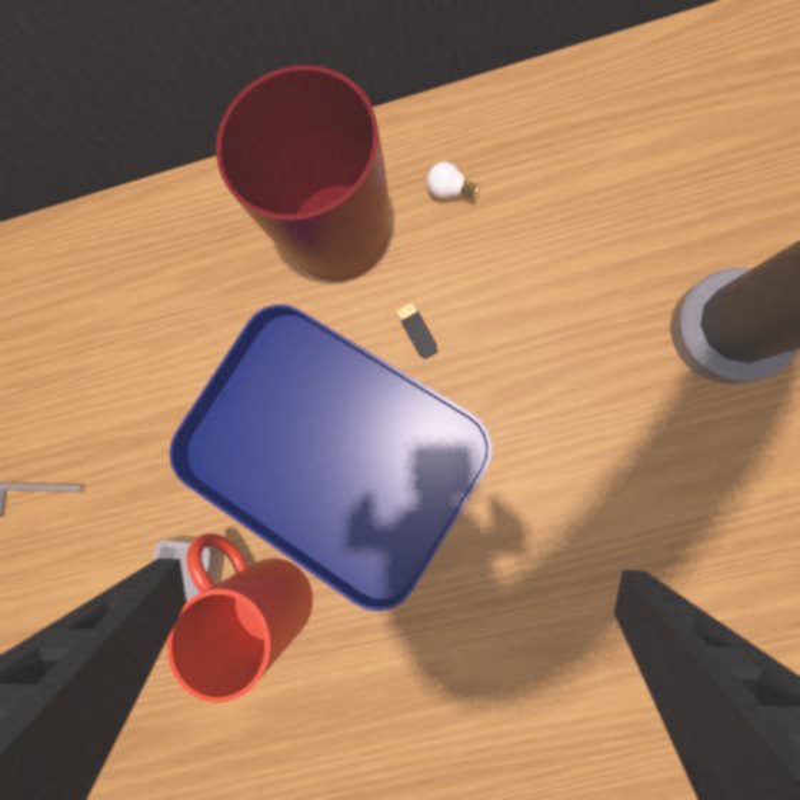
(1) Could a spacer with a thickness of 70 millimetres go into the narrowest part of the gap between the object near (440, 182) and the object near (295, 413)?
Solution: yes
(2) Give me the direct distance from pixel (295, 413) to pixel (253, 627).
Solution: 177 millimetres
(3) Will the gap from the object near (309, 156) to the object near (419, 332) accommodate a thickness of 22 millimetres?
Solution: yes
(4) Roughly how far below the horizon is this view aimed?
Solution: 81 deg
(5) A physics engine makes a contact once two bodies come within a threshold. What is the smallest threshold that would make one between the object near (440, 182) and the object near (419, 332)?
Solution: 95 millimetres
